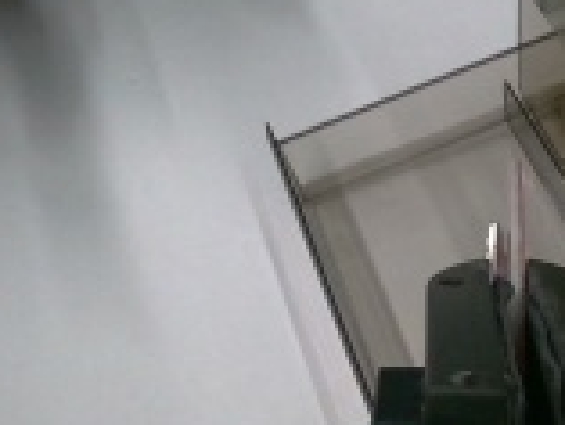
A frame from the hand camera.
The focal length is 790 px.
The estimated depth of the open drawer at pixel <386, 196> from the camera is 22.7 centimetres.
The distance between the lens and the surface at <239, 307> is 22.2 centimetres.
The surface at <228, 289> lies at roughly 22.6 centimetres from the camera.
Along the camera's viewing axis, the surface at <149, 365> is 21.9 centimetres out.
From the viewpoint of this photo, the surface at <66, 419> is 21.7 centimetres away.
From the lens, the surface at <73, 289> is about 24.0 centimetres away.
